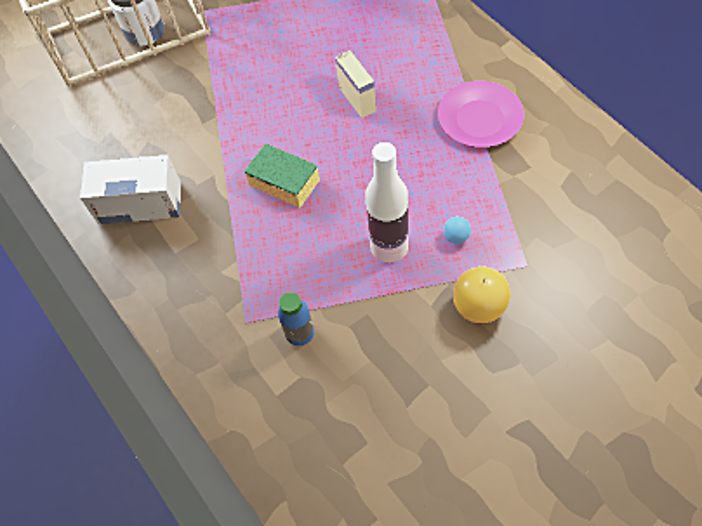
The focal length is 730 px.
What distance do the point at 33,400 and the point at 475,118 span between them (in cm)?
151.2

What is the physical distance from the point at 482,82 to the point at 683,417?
0.660 meters

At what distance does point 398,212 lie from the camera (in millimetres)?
1041

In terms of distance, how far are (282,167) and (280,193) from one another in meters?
0.042

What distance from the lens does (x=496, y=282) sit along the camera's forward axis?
103.5 cm

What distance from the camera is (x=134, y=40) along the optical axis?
1414 millimetres

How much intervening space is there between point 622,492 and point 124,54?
44.11 inches

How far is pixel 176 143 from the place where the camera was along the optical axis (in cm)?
130.5

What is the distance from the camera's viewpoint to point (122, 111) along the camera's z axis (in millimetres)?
1351

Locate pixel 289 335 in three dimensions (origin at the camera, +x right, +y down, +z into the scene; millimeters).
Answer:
(-89, 106, 1066)

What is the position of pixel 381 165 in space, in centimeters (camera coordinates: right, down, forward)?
(4.1, -12.6, 96.9)

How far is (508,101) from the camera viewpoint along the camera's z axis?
1283 mm

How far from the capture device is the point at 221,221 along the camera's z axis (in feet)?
3.986

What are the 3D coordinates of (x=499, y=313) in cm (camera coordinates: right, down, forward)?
(21.4, 7.2, 104.2)

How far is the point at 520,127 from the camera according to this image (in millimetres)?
1246

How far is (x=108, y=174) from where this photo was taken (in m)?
1.185
